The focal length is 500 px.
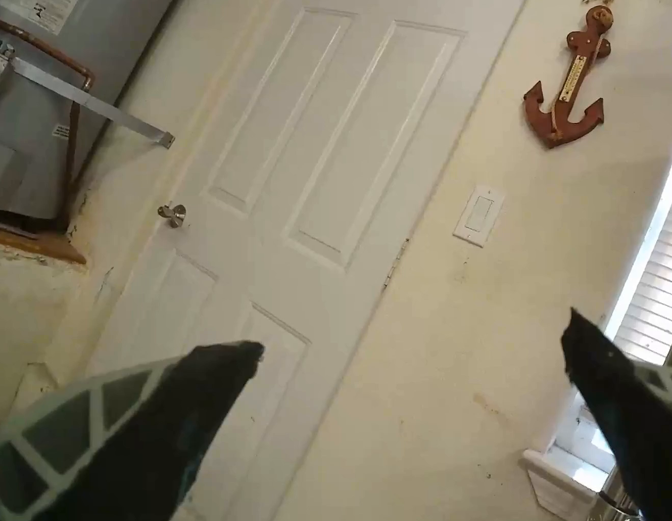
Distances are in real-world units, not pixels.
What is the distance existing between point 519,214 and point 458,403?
1.237ft

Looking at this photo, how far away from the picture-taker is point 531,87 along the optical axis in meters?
0.951

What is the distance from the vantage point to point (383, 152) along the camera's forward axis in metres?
1.158

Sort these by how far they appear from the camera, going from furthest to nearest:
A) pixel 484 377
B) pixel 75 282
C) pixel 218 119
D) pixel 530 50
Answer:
pixel 75 282
pixel 218 119
pixel 530 50
pixel 484 377

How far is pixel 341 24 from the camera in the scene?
1347 millimetres

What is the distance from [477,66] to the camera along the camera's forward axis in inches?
41.59

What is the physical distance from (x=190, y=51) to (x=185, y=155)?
0.395 m

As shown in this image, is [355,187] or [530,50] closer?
[530,50]

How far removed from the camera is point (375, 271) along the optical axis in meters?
1.090

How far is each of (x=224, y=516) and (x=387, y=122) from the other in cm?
101.4

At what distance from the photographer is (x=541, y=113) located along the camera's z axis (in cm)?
91.2

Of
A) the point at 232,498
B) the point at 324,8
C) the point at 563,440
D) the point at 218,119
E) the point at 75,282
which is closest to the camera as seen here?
the point at 563,440

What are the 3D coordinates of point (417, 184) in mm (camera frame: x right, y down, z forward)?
(176, -168, 1079)

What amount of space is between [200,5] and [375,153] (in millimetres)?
1022

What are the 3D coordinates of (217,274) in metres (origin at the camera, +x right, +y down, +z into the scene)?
(-0.325, 0.040, 1.381)

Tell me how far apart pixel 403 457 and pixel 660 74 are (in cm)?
87.7

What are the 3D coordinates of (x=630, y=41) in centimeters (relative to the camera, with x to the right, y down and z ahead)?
(56.8, -42.7, 84.3)

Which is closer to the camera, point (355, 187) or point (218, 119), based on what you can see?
point (355, 187)

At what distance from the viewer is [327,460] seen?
1.042 metres

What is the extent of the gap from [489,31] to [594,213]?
0.517 m

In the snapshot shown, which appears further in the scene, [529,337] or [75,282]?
[75,282]

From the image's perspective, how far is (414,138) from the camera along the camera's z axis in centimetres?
111.2

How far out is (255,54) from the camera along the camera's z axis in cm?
152.4
